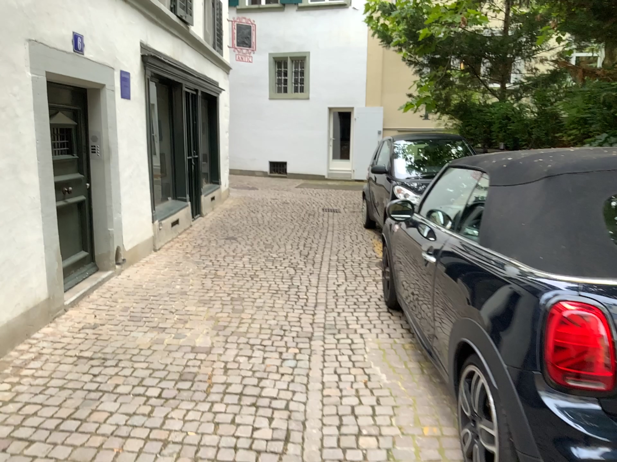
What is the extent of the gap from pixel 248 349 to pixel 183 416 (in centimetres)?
98

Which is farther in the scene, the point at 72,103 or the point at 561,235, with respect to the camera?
the point at 72,103

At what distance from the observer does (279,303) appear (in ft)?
15.5

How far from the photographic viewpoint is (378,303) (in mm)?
4820

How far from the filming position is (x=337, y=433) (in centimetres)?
266

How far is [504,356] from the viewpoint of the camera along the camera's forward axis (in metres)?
1.97

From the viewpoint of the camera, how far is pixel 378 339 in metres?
3.92

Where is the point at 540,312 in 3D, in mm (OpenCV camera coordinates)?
(813, 281, 1773)

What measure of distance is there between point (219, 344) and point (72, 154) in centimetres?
216

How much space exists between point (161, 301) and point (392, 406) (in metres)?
2.54

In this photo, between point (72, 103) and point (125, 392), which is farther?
point (72, 103)

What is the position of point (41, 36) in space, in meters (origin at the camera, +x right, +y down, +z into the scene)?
(-1.86, -1.39, 3.66)

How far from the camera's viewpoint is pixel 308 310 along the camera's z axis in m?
4.57

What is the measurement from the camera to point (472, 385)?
2.28 metres

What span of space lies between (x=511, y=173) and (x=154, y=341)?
267 centimetres

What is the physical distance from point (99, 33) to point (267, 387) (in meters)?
3.57

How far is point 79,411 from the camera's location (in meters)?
2.75

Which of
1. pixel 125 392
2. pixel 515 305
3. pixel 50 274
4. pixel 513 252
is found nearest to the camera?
pixel 515 305

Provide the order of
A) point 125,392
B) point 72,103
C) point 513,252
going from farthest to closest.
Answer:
point 72,103 > point 125,392 > point 513,252

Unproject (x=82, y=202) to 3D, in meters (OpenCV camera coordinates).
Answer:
(-2.02, -0.27, 4.70)

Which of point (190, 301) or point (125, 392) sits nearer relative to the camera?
point (125, 392)

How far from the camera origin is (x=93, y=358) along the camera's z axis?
11.2 ft

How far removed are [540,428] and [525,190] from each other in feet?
3.34
